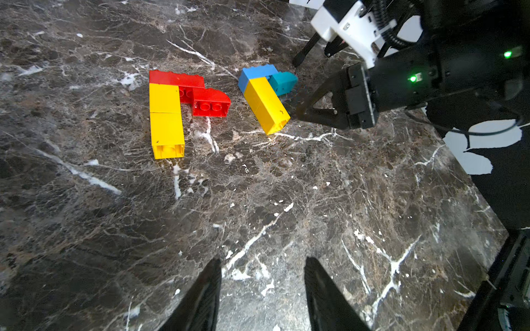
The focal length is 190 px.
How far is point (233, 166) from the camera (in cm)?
24.9
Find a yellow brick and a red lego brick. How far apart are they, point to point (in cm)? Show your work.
Yellow brick: at (269, 111), depth ≈ 27.2 cm
Red lego brick: at (210, 104), depth ≈ 25.2 cm
Offset in the image plane ≈ 8.1 cm
Depth offset = 27.2 − 25.2 = 2.0 cm
Total distance = √(offset in the image plane² + depth offset²) = √(8.1² + 2.0²) = 8.3 cm
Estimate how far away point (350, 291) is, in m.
0.241
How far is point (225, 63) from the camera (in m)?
0.320
